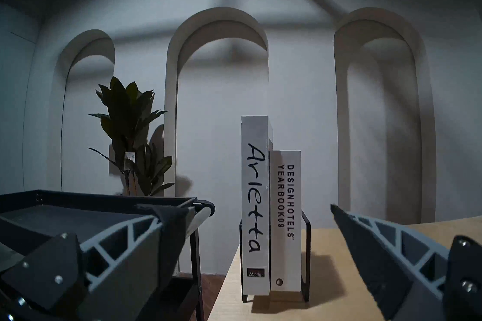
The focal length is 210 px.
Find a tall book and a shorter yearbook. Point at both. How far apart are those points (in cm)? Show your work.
Tall book: pixel (254, 202), depth ~ 30.2 cm
Shorter yearbook: pixel (286, 219), depth ~ 31.0 cm
Difference across the image ~ 5.4 cm
Depth difference = 31.0 - 30.2 = 0.8 cm
Distance = sqrt(difference across the image**2 + depth difference**2) = sqrt(5.4**2 + 0.8**2) = 5.5 cm
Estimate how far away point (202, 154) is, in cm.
172.7
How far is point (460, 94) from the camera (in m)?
1.437
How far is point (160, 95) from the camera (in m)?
1.554
